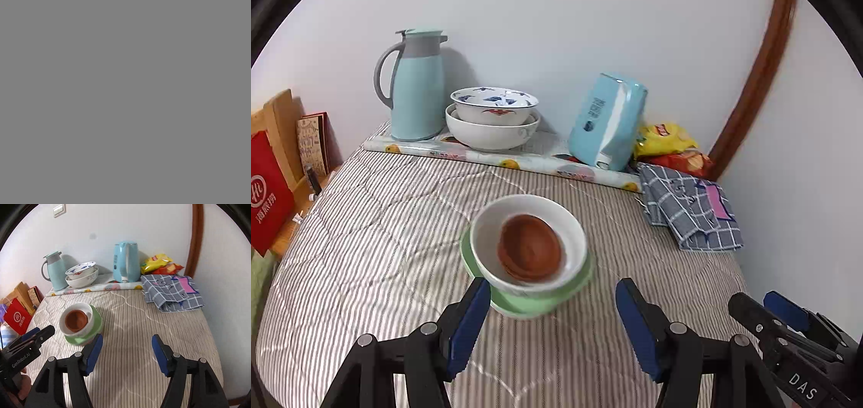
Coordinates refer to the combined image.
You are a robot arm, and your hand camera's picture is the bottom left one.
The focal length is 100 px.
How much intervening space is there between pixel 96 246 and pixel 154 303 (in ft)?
1.484

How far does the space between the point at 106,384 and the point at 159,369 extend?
153 mm

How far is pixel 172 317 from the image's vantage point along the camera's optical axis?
0.335 m

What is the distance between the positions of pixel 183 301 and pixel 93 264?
20.10 inches

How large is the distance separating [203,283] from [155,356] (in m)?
0.516

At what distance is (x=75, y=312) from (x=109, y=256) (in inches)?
16.04

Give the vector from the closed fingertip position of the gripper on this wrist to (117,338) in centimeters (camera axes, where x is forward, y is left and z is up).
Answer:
(16.4, 3.1, -5.0)

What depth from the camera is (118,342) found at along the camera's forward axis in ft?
0.935

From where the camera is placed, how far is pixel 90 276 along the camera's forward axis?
0.424 metres

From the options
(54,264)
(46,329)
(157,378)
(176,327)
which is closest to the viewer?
(46,329)

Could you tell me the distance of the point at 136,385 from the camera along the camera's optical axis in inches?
7.75

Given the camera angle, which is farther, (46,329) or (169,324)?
(169,324)

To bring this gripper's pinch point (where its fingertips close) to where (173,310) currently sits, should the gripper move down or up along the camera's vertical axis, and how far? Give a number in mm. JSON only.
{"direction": "up", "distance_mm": 38}

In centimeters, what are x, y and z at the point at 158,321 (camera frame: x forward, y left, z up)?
(32.8, -10.9, -3.9)

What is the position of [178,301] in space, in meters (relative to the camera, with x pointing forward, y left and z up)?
(0.346, -0.205, 0.039)

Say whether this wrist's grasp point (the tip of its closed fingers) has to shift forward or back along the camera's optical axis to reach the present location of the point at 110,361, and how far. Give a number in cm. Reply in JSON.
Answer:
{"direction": "forward", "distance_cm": 11.4}

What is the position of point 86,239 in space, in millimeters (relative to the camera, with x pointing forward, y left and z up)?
(407, 238, 415)

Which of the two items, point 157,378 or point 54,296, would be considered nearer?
point 157,378

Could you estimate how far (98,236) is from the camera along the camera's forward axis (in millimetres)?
407

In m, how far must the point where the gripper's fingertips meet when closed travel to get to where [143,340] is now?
0.172

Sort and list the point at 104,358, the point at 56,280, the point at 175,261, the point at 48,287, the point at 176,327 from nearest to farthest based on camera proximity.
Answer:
1. the point at 104,358
2. the point at 176,327
3. the point at 56,280
4. the point at 175,261
5. the point at 48,287

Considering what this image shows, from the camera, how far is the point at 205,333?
10.97 inches

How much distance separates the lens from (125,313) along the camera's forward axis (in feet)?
1.174

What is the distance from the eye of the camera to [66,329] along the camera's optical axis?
0.246m

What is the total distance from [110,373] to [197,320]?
0.371 m

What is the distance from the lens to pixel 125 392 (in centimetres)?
18.6

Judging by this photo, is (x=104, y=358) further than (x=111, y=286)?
No
